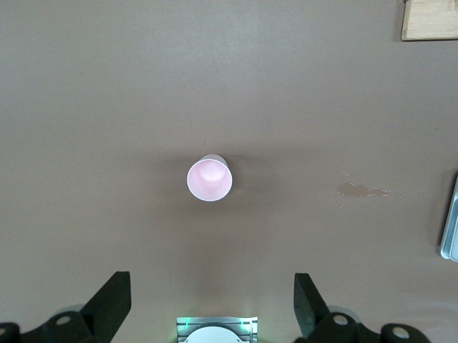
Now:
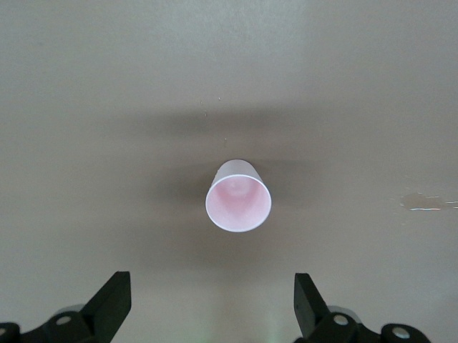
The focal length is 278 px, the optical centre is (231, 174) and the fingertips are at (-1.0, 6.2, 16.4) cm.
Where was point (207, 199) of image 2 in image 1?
[188, 175]
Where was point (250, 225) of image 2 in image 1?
[219, 197]
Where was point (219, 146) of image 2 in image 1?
[199, 144]
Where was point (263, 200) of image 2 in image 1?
[227, 179]
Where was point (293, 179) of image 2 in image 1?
[253, 170]
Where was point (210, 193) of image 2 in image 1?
[190, 171]
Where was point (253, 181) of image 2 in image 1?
[221, 166]
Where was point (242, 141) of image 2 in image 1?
[216, 141]
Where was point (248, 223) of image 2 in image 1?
[217, 196]
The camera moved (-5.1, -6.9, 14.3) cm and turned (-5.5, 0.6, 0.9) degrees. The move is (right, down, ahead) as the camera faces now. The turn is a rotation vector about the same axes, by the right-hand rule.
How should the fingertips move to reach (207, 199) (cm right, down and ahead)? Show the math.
Match in image 1: (188, 175)
Lens distortion: small
With the camera's turn undone = (188, 175) rotated by (5.5, -0.6, -0.9) degrees = (185, 149)
Disparity in y = 149 - 199 = -50 px
Pixels from centre = 149 - 174 = -25 px
Depth = (focal length × move down - pixels from centre × move ahead) / disparity = (278 × (-6.9) - (-25) × 14.3) / (-50) = (-1918.2 - (-357.5)) / (-50) = -1560.7 / (-50) = 31.2 cm
Right of the camera = (x - centre x) × depth / focal length = (207 - 231) × 31.2 / 278 = -2.7 cm
Down from the camera = (y - centre y) × depth / focal length = (199 - 174) × 31.2 / 278 = 2.8 cm
From the fingertips = (right, down, depth) - fingertips = (-2.7, 2.8, 31.2) - (-1.0, 6.2, 16.4) = (-1.7, -3.4, 14.8) cm
Would closing now pinch that exact spot? no
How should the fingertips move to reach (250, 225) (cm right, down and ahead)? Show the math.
Match in image 1: (219, 197)
Lens distortion: small
With the camera's turn undone = (219, 197) rotated by (5.5, -0.6, -0.9) degrees = (216, 170)
Disparity in y = 170 - 225 = -55 px
Pixels from centre = 170 - 174 = -4 px
Depth = (focal length × move down - pixels from centre × move ahead) / disparity = (278 × (-6.9) - (-4) × 14.3) / (-55) = (-1918.2 - (-57.2)) / (-55) = -1861 / (-55) = 33.8 cm
Right of the camera = (x - centre x) × depth / focal length = (250 - 231) × 33.8 / 278 = 2.3 cm
Down from the camera = (y - centre y) × depth / focal length = (225 - 174) × 33.8 / 278 = 6.2 cm
From the fingertips = (right, down, depth) - fingertips = (2.3, 6.2, 33.8) - (-1.0, 6.2, 16.4) = (3.3, 0.0, 17.4) cm
Would closing now pinch that exact spot? no
